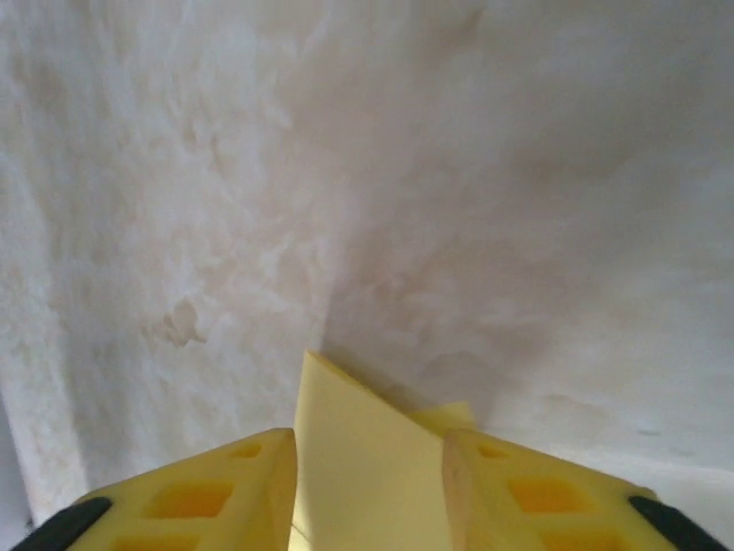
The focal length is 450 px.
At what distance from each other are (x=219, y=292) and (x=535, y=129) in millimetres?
175

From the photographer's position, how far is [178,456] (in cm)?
30.5

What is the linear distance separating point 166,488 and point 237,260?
0.17 m

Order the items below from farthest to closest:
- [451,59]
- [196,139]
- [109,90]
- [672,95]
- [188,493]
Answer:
[109,90], [196,139], [451,59], [672,95], [188,493]

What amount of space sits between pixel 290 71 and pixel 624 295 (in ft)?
0.48

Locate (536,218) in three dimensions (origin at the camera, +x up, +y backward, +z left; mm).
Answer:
(18, -132, -50)

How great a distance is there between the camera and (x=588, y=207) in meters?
0.12

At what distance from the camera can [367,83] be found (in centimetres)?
15.9

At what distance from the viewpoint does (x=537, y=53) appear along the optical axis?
0.406 ft

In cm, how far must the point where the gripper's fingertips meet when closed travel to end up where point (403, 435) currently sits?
8.4

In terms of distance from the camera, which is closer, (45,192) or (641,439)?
(641,439)

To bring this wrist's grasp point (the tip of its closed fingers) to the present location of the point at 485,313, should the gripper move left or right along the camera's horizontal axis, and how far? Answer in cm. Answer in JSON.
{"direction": "right", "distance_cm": 3.8}

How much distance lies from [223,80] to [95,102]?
0.14m

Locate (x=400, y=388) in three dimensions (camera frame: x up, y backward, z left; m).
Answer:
(-0.042, -0.175, -0.013)

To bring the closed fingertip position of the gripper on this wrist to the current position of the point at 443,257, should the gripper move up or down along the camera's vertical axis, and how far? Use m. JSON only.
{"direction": "up", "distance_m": 0.043}

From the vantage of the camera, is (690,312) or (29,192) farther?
(29,192)

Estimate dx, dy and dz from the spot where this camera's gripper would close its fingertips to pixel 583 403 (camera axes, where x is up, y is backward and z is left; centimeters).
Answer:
(-0.1, -4.0, -6.4)

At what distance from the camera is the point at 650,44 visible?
0.355ft

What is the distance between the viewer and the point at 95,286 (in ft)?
1.11

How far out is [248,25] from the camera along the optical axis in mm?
190

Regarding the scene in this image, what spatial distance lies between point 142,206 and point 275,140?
127 millimetres

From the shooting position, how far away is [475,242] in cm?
14.5

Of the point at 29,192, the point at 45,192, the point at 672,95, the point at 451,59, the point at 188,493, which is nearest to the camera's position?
the point at 188,493

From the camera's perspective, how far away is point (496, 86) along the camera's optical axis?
0.434ft

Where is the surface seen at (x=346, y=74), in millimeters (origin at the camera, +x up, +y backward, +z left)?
(75, -164, 7)

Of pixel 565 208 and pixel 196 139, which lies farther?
pixel 196 139

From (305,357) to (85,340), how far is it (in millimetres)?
267
